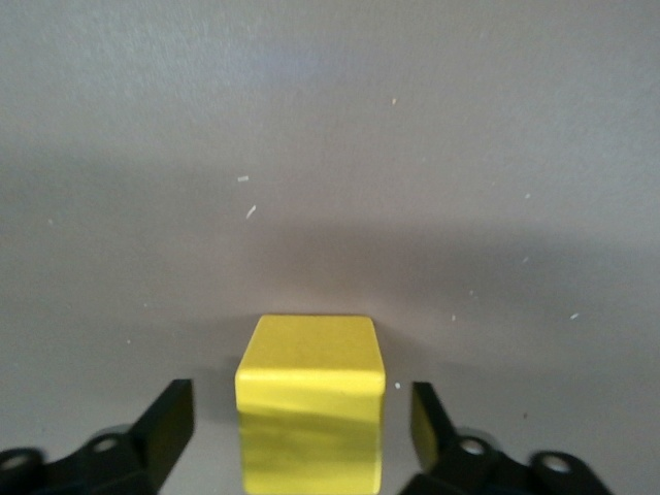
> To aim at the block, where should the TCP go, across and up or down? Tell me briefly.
0.3 cm right and 2.1 cm up, then it's aligned.
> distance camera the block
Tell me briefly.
Approximately 13.2 cm.
